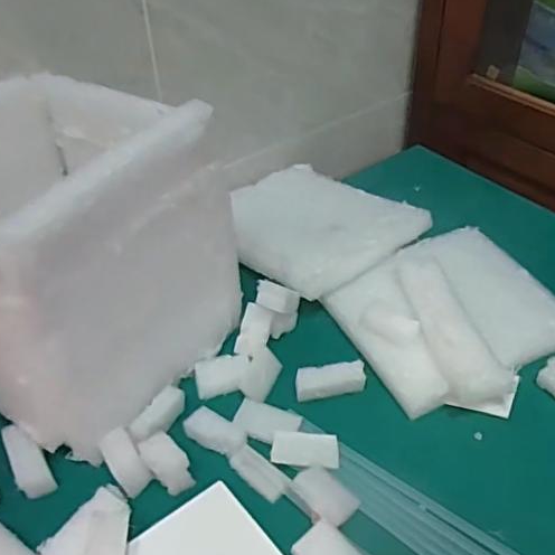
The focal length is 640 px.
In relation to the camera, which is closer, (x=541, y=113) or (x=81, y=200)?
(x=81, y=200)

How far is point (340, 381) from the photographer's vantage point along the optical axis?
0.562 metres

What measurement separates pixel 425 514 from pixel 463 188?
0.474 metres

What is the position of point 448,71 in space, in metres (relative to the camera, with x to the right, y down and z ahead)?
(0.235, -0.284, 0.858)

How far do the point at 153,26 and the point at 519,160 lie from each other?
499mm

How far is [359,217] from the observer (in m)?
0.702

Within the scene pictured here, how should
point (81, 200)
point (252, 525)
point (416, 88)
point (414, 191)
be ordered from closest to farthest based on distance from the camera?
1. point (81, 200)
2. point (252, 525)
3. point (414, 191)
4. point (416, 88)

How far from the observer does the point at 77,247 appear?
0.425 m

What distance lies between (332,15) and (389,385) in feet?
1.542

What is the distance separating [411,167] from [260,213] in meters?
0.263

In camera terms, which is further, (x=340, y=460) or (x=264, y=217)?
(x=264, y=217)

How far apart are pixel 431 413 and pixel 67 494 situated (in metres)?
0.304

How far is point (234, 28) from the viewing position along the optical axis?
700 mm

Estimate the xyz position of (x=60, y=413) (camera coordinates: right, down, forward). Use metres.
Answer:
(-0.154, 0.098, 0.475)

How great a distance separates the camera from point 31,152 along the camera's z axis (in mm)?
580

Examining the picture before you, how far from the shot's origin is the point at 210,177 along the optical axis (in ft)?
1.705

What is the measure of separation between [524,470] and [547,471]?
0.019 m

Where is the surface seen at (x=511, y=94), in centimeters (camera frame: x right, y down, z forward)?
(30.9, -24.2, 81.6)

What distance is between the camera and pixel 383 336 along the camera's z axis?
23.24 inches

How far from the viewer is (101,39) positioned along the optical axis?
617 millimetres

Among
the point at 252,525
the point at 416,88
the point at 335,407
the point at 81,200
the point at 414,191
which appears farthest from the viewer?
the point at 416,88

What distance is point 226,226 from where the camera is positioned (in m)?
0.560
